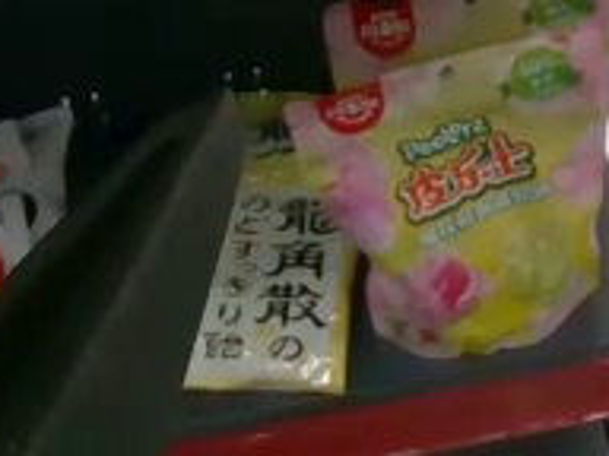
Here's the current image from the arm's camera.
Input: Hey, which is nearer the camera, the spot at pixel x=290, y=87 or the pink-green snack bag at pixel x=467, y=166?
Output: The pink-green snack bag at pixel x=467, y=166
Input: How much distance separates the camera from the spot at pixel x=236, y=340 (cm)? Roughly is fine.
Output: About 69 centimetres
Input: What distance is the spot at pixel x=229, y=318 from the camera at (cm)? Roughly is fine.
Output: About 69 centimetres
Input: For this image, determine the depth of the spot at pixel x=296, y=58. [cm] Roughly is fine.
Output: About 83 centimetres
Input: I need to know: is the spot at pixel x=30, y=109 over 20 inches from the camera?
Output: Yes
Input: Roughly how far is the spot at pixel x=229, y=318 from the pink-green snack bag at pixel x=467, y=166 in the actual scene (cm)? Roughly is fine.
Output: About 20 centimetres
